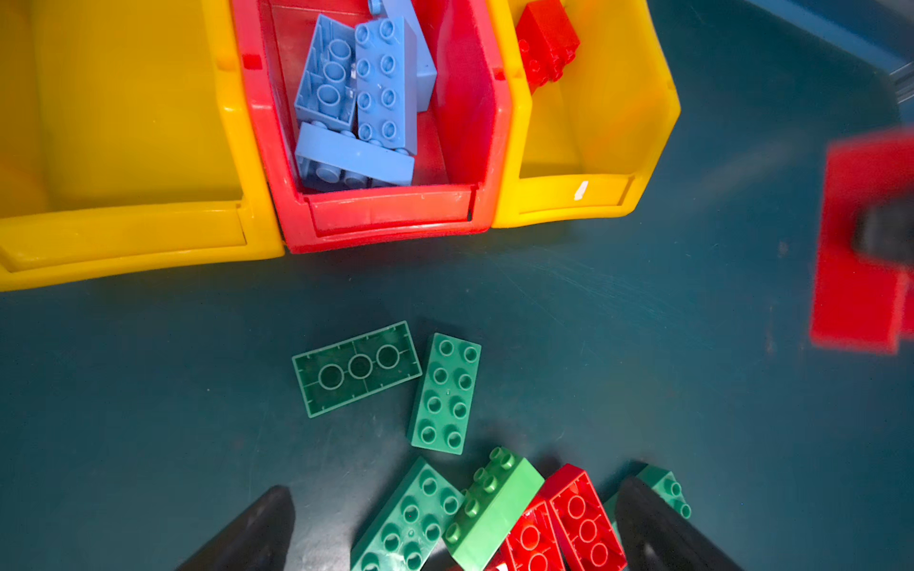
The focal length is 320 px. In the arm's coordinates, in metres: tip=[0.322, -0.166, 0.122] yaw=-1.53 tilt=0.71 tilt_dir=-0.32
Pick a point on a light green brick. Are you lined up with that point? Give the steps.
Light green brick: at (502, 490)
Spot straight below the gripper: (397, 426)
Offset right in the picture ≈ 0.057 m
Offset up in the picture ≈ -0.030 m
Picture right, in the arm's axes = (cos(yaw), sin(yaw)) = (cos(-1.53), sin(-1.53)) = (0.041, -0.999)
Picture up, in the arm's axes = (-sin(yaw), cos(yaw)) = (0.999, 0.041)
Move = offset right · picture right + offset up · picture up = 0.057 · (0.041, -0.999) + (-0.030) · (0.999, 0.041) = (-0.028, -0.058) m
Goal = tip + move = (0.322, -0.166) + (-0.028, -0.058) = (0.294, -0.224) m
Length of the move = √((-0.028)² + (-0.058)²) = 0.064 m
Lined up (within 0.02 m)? 0.064 ≥ 0.02, so no
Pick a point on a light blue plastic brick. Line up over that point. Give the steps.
Light blue plastic brick: at (385, 38)
Spot straight below the gripper: (397, 426)
Offset right in the picture ≈ -0.020 m
Offset up in the picture ≈ 0.201 m
Picture right, in the arm's axes = (cos(yaw), sin(yaw)) = (cos(-1.53), sin(-1.53)) = (0.041, -0.999)
Picture up, in the arm's axes = (-sin(yaw), cos(yaw)) = (0.999, 0.041)
Move = offset right · picture right + offset up · picture up = -0.020 · (0.041, -0.999) + 0.201 · (0.999, 0.041) = (0.200, 0.028) m
Goal = tip + move = (0.322, -0.166) + (0.200, 0.028) = (0.522, -0.138) m
Length of the move = √(0.200² + 0.028²) = 0.202 m
Lined up to begin with (within 0.02 m)? 0.202 ≥ 0.02, so no
